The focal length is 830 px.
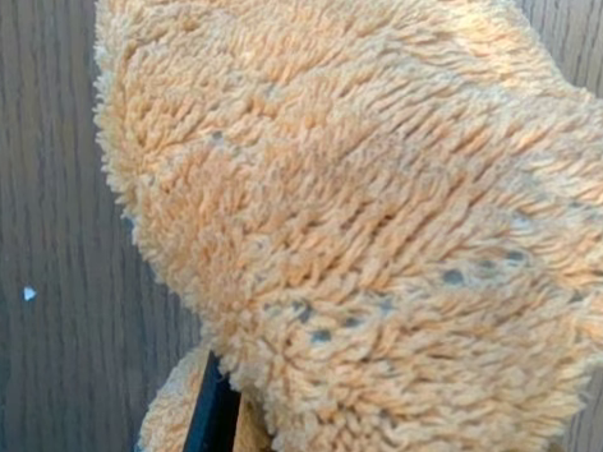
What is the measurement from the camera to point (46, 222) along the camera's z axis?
1.407 ft

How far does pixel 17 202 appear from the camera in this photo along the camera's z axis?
425 millimetres

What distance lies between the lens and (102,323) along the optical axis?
17.73 inches

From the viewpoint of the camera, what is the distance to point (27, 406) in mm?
469

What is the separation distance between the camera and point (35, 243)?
433 millimetres

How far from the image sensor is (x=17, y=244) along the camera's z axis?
43.3 centimetres

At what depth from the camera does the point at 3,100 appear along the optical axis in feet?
1.329

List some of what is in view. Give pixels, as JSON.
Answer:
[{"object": "cloth", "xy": [368, 195]}]
